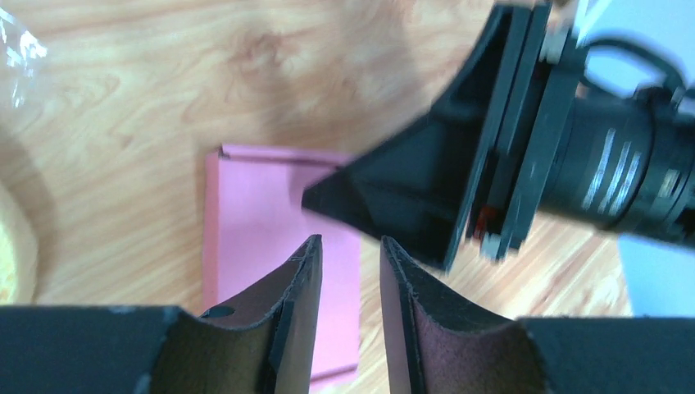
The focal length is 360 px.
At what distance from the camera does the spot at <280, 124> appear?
8.0 in

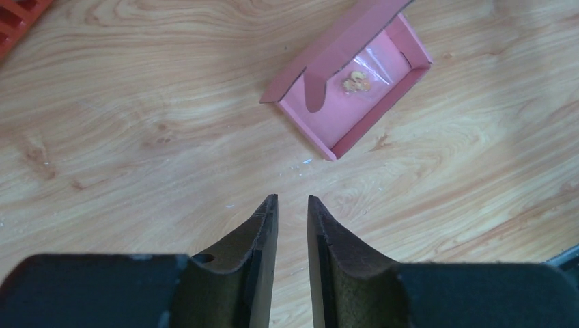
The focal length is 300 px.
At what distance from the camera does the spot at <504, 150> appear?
12.5 in

